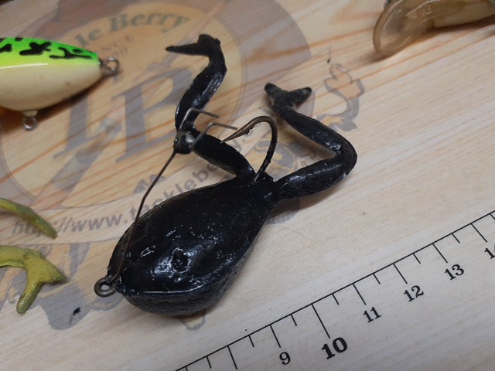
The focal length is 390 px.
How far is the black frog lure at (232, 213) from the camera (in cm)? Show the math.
Opposite edges: (220, 40), (138, 307)
Real span ≈ 6.9 cm
Span in pixels = √((220 - 138)² + (307 - 40)²) = 279 px
Depth = focal length · real span / span in pixels = 390 · 6.9 / 279 = 9.6 cm
